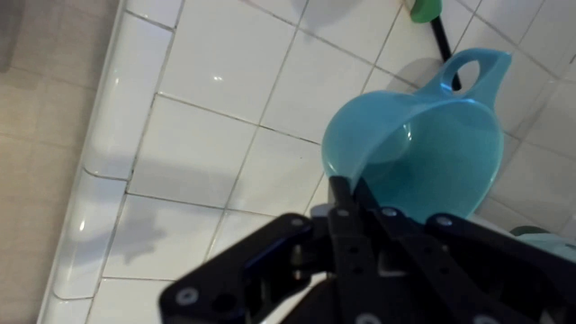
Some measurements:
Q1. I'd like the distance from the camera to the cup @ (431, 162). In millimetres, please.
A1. I'd say 220 mm.

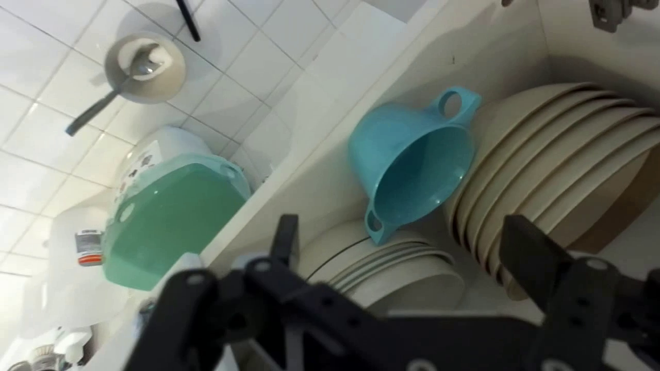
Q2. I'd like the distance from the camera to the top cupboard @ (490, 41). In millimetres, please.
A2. I'd say 323 mm.

